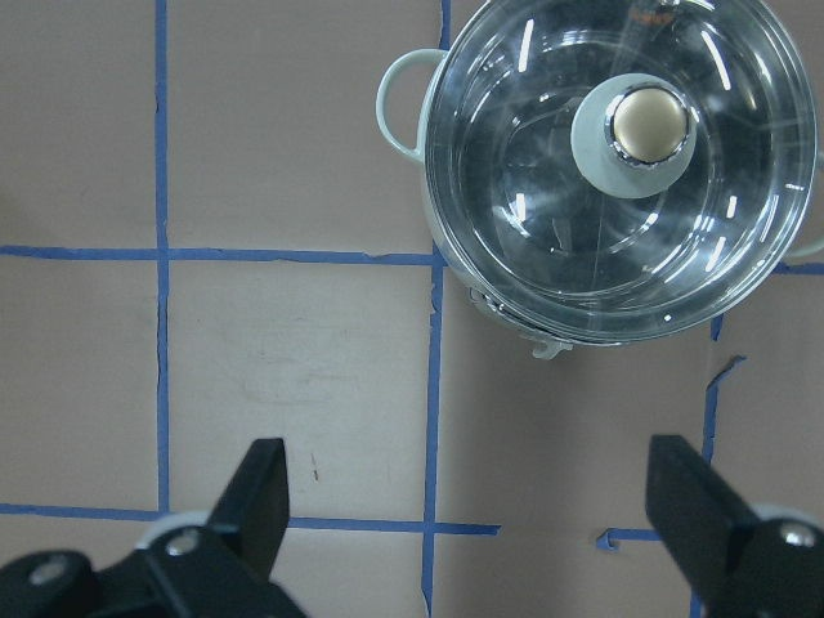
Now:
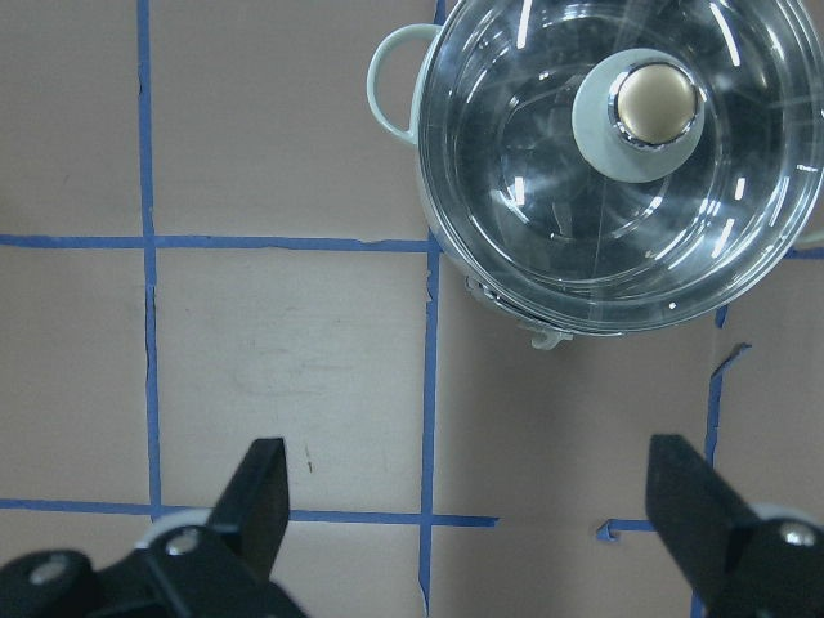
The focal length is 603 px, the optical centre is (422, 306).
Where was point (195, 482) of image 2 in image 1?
[202, 489]
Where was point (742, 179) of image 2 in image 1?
[733, 197]
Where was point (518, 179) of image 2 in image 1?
[519, 195]
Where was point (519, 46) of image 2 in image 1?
[520, 70]
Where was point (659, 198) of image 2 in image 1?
[655, 215]
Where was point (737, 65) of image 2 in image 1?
[727, 88]
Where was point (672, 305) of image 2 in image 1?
[668, 317]
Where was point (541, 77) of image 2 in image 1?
[541, 99]
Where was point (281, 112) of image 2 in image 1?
[292, 131]
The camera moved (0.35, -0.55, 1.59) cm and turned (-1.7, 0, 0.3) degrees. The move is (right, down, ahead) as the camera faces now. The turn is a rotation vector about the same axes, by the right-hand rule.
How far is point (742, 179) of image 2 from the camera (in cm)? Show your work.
In image 1: (733, 197)
Lens distortion: small
Without the rotation = (733, 197) rotated by (1.7, 0, -0.3) degrees = (734, 177)
Disparity in x = 734 - 742 = -8 px, too small to triangulate
Estimated depth ≈ 38.1 cm
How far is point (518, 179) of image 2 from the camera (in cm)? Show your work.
In image 1: (519, 195)
Lens distortion: small
Without the rotation = (519, 195) rotated by (1.7, 0, -0.3) degrees = (519, 176)
Disparity in y = 176 - 179 = -3 px, too small to triangulate
Estimated depth ≈ 41.7 cm
